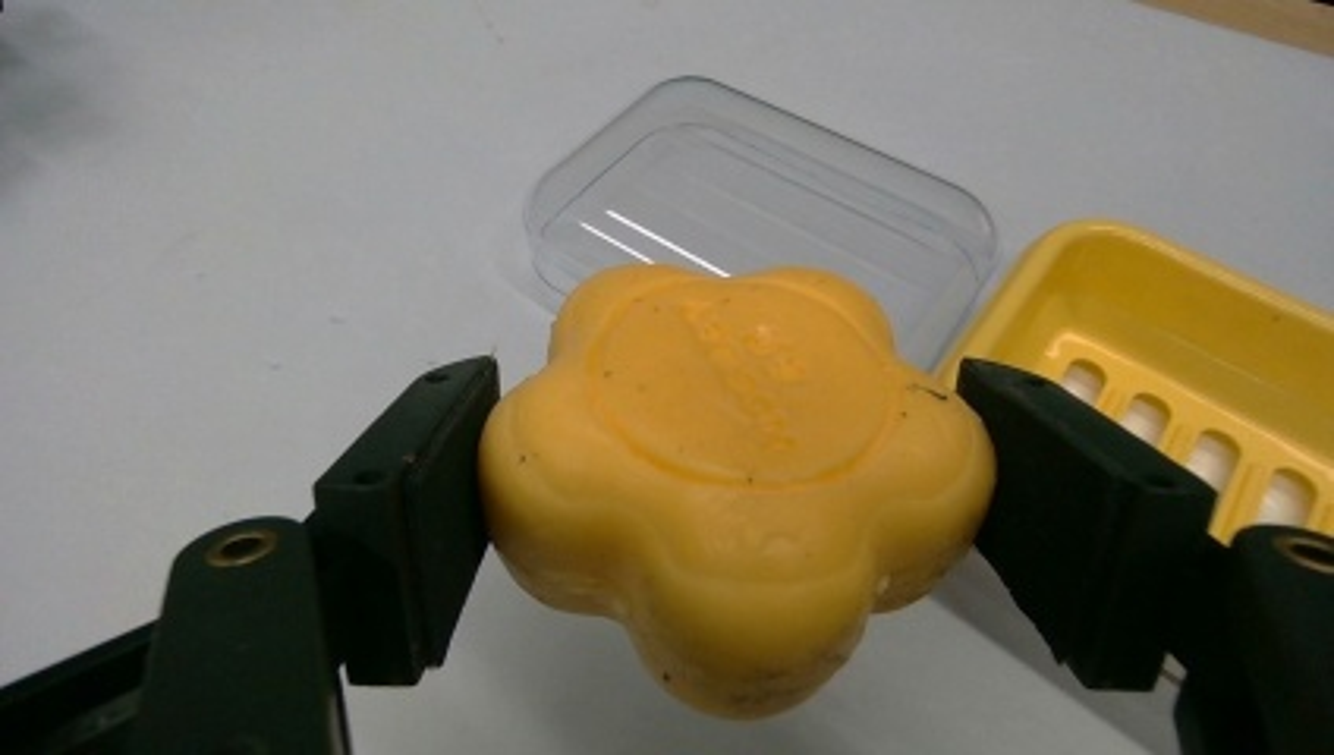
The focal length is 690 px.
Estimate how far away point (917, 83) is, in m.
0.27
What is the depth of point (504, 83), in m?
0.28
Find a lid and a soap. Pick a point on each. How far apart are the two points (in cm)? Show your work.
Lid: at (756, 190), depth ≈ 23.9 cm
Soap: at (734, 473), depth ≈ 6.9 cm
Offset in the image plane ≈ 7.9 cm
Depth offset = 23.9 - 6.9 = 17.0 cm
Distance = √(offset in the image plane² + depth offset²) = √(7.9² + 17.0²) = 18.7 cm
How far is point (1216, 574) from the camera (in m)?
0.07
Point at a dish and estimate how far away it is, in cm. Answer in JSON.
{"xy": [1165, 379], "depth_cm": 18.4}
